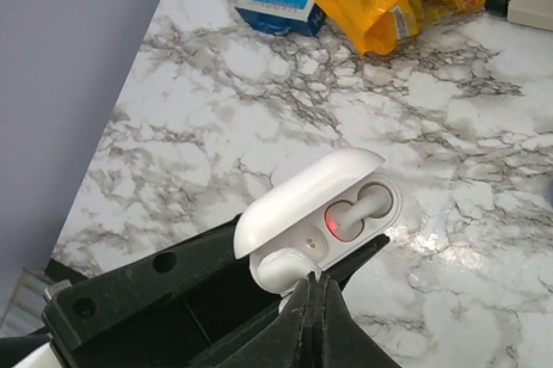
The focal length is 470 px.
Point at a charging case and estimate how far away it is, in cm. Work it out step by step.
Location: (286, 219)
Edges: (249, 259), (385, 176)
Span in pixels = sqrt((385 - 249)^2 + (259 - 176)^2) = 159 px
Real span ≈ 6.1 cm
Distance = focal length * real span / span in pixels = 470 * 6.1 / 159 = 18.0 cm
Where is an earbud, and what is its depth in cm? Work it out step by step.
Location: (344, 219)
Edges: (331, 231), (386, 188)
Span in pixels = sqrt((386 - 331)^2 + (231 - 188)^2) = 70 px
Real span ≈ 2.7 cm
Distance = focal length * real span / span in pixels = 470 * 2.7 / 70 = 18.1 cm
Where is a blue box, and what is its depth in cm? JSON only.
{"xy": [276, 6], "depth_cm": 58.3}
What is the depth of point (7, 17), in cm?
56.9
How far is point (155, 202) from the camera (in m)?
0.627
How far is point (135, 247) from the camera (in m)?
0.624
